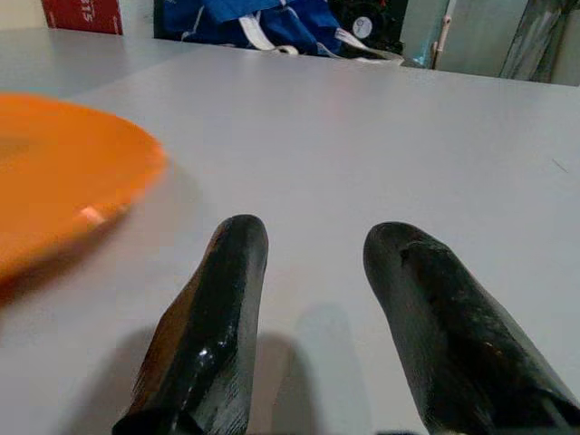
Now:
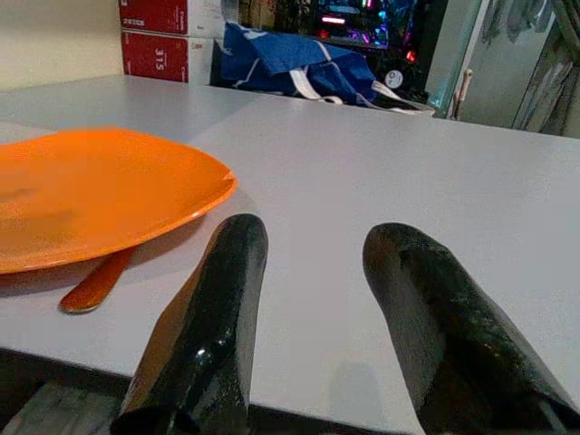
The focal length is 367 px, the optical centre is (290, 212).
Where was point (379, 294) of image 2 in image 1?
on the gripper
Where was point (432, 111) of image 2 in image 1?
[401, 59]
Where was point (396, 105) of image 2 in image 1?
[362, 55]
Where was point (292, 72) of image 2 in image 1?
[242, 19]
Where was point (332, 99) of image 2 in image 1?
[286, 49]
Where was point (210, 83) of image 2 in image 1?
[154, 37]
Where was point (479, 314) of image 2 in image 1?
on the gripper
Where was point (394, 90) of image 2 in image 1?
[363, 40]
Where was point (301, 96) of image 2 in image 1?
[253, 48]
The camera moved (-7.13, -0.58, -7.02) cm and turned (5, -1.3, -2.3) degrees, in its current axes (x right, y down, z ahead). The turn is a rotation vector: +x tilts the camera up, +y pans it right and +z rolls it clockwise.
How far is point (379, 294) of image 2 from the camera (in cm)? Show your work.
In image 1: it moves with the camera, so can't triangulate
Estimated depth ≈ 9.5 cm
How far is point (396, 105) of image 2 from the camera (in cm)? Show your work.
In image 1: (362, 55)
Lens distortion: small
Corrected for the turn = (362, 55) rotated by (-5, 1.3, 2.3) degrees = (374, 94)
Shift in x = 374 - 396 = -22 px
Pixels from centre = 374 - 290 = 84 px
Depth = (focal length × move right - pixels from centre × move ahead) / shift = (367 × (-7.13) - 84 × (-7.02)) / (-22) = (-2616.71 - (-589.68)) / (-22) = -2027.03 / (-22) = 92.1 cm
